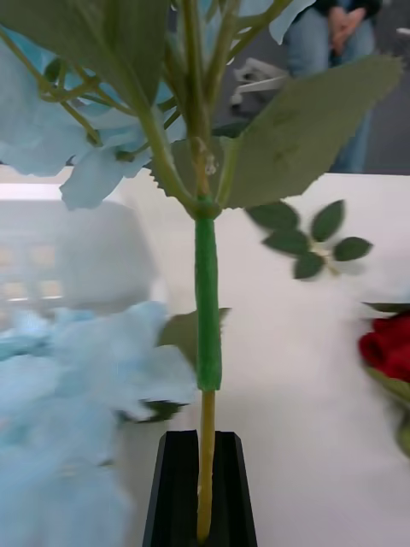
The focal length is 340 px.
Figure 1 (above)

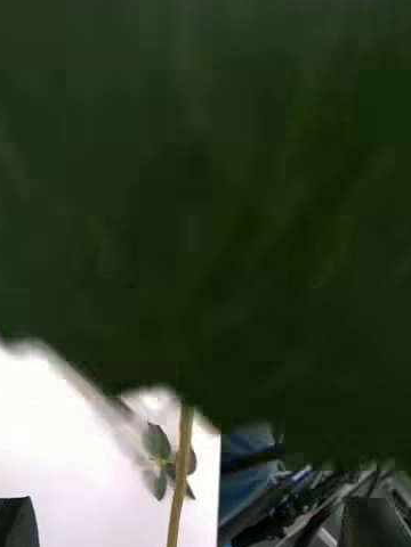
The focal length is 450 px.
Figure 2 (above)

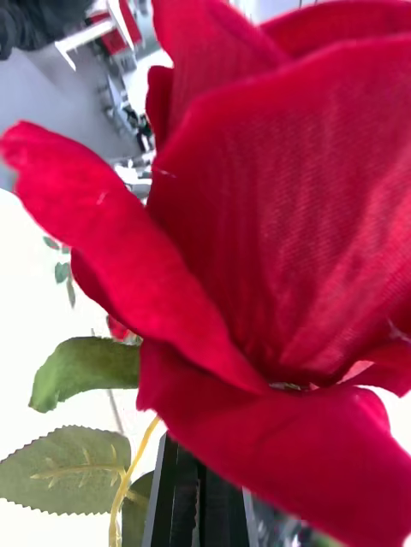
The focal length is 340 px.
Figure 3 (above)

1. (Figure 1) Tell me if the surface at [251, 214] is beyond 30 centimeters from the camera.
Yes.
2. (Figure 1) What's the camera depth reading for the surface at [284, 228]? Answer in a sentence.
Looking through the camera, the surface at [284, 228] is about 39.0 centimeters away.
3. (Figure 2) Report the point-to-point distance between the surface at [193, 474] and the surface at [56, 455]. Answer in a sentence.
Measured in 3D, the distance from the surface at [193, 474] to the surface at [56, 455] is 24.8 centimeters.
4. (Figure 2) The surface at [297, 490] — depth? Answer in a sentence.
Judging by eye, the surface at [297, 490] is 111.2 centimeters from the camera.
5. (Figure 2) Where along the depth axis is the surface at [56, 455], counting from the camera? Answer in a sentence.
Measured from the camera, the surface at [56, 455] is 42.9 centimeters away.
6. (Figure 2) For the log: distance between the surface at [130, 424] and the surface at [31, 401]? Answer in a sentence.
The vector from the surface at [130, 424] to the surface at [31, 401] has a length of 16.2 centimeters.
